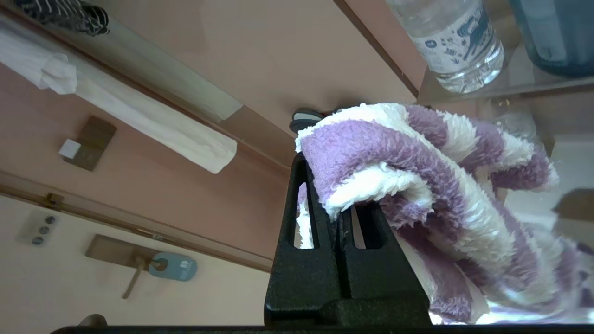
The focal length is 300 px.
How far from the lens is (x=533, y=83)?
0.27 metres

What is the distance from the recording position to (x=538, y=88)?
0.26 m

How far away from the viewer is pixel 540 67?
10.34 inches

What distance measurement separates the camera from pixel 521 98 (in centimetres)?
27.8
